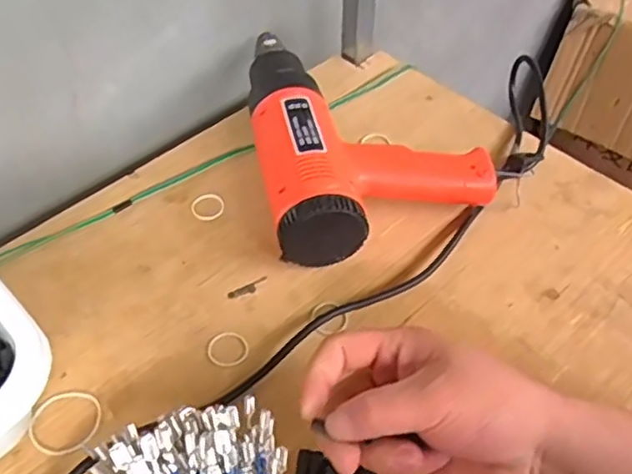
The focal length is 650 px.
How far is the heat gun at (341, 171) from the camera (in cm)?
58.2
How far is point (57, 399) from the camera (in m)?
0.437
